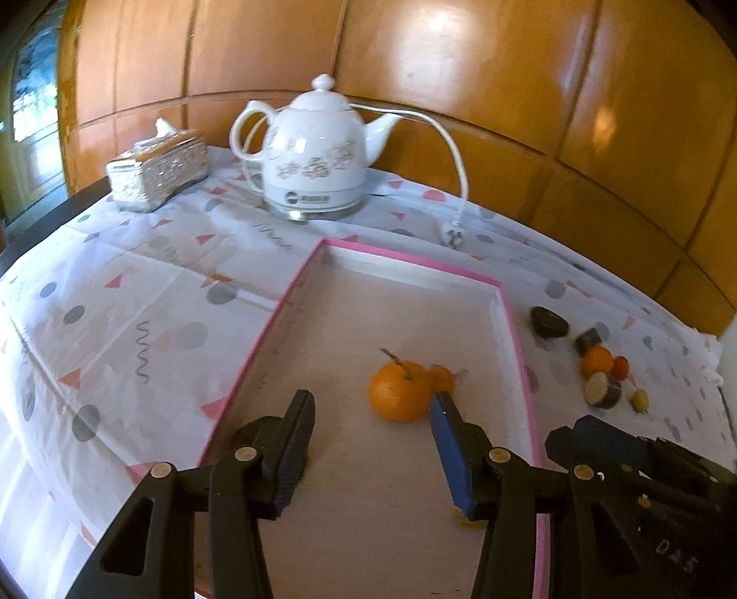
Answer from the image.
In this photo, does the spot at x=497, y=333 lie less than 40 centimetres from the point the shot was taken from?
Yes
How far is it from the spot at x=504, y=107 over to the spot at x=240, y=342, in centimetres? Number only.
48.4
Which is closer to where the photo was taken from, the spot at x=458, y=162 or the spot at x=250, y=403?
spot at x=250, y=403
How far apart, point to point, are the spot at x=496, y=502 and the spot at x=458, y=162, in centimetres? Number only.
37.8
